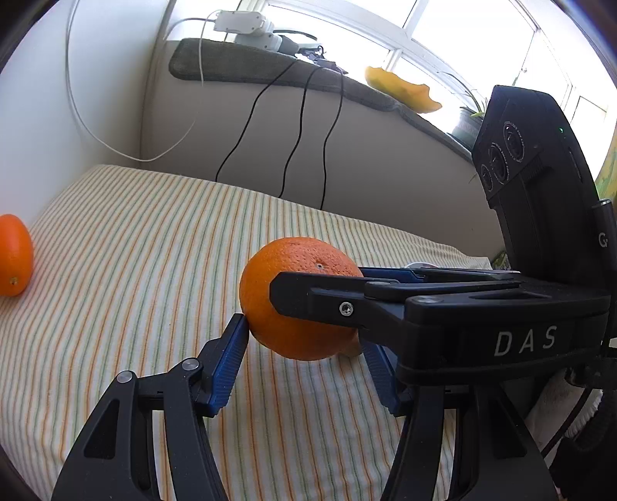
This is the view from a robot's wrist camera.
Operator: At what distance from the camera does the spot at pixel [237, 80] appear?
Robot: 30.2 cm
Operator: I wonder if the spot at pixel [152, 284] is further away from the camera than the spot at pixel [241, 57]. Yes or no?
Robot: no
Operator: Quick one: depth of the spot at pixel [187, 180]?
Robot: 26.2 cm
